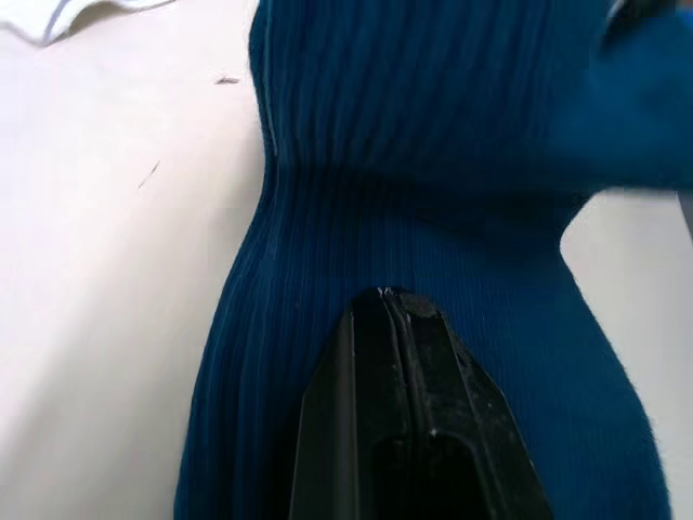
The depth of the surface at (x=457, y=41) is 7 cm.
Comparing the surface at (x=593, y=332) with the surface at (x=615, y=428), the nearer to the camera is the surface at (x=615, y=428).
The depth of the surface at (x=615, y=401) is 10 cm.
From the lens, the surface at (x=316, y=100) is about 8 cm away.
The surface at (x=582, y=466) is at a depth of 8 cm.
